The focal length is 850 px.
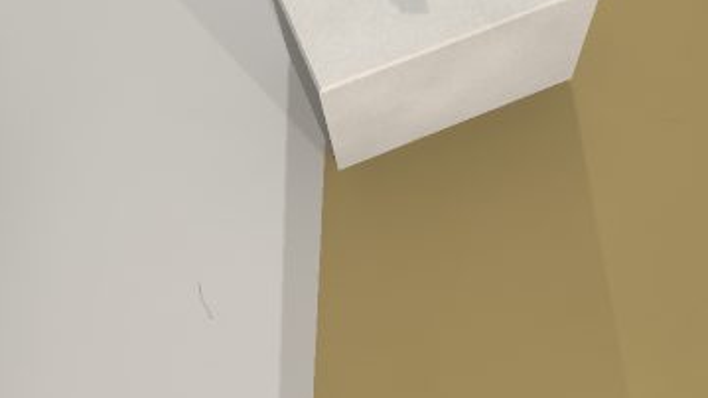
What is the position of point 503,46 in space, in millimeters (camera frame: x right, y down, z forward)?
(35, -36, 198)

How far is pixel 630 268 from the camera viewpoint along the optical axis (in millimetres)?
213

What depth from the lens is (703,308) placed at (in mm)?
208

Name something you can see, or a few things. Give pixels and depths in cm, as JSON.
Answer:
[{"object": "block", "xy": [432, 12], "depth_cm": 19.0}]

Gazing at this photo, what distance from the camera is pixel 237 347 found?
0.214 meters

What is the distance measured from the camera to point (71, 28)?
0.250 metres

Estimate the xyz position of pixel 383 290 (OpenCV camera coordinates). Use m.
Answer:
(0.008, 0.023, 0.216)

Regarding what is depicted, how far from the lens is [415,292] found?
21.6 cm

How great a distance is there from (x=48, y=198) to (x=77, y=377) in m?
0.049

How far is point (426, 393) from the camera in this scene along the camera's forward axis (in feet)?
0.678

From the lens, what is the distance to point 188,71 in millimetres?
242

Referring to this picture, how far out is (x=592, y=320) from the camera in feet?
0.687
